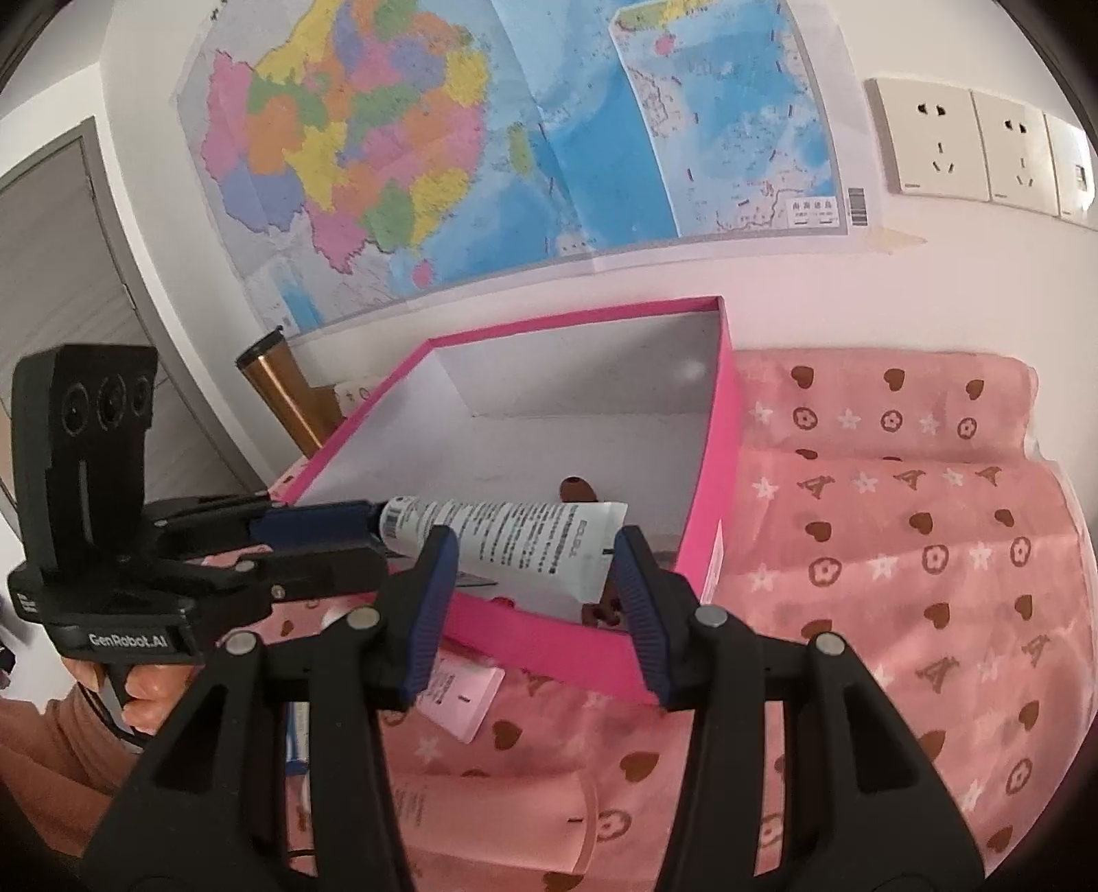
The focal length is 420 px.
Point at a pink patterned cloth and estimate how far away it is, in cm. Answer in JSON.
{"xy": [886, 527], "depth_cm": 19.3}
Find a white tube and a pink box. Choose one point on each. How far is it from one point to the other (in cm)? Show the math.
White tube: at (547, 546), depth ~ 12.5 cm
Pink box: at (619, 398), depth ~ 36.9 cm
Gap in the image plane ~ 9.6 cm
Depth gap = 36.9 - 12.5 = 24.4 cm
Total distance = sqrt(gap in the image plane**2 + depth gap**2) = sqrt(9.6**2 + 24.4**2) = 26.2 cm
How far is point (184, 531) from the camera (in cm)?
13.5
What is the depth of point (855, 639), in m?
0.154
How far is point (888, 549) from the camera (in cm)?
17.8
